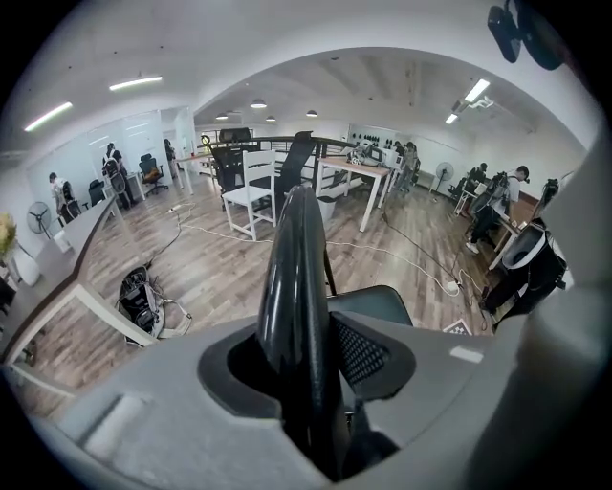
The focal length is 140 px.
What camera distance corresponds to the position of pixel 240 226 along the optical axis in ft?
5.664

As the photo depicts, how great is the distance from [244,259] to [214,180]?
11.844 ft

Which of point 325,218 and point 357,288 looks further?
point 325,218

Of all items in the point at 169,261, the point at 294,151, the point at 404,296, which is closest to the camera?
the point at 404,296

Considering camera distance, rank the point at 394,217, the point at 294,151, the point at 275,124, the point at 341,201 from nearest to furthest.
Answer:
the point at 294,151 → the point at 394,217 → the point at 341,201 → the point at 275,124

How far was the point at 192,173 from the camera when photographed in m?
4.241

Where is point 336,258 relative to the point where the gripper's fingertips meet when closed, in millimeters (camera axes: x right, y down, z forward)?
(298, 101, 1254)

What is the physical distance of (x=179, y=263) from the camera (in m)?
1.157

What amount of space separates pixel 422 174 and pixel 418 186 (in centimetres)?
51.8

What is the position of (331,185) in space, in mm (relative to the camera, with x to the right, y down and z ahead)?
(504, -1073, 2558)

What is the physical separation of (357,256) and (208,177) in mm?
4831

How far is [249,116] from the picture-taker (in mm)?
4727

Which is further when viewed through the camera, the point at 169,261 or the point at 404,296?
the point at 169,261

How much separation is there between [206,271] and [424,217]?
3.633 metres

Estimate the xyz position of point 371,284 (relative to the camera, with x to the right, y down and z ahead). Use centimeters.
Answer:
(56.8, 35.4, 113.2)

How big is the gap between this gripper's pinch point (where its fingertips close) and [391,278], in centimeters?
137.6

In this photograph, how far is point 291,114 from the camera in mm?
4870

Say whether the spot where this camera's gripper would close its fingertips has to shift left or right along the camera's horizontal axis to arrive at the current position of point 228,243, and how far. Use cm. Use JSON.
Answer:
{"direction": "left", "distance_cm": 82.1}

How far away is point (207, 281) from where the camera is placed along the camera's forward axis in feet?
3.440

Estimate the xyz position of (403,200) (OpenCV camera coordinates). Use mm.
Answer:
(2455, -1054, 3116)

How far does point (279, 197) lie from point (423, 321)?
2.201m

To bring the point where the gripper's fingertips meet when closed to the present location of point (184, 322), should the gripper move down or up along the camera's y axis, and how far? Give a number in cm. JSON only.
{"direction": "down", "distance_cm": 49.0}

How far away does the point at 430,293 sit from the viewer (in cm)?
105.0

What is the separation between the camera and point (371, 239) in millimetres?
1661

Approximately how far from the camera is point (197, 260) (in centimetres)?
121.5

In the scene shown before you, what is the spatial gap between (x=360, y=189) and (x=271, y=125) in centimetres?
510.2
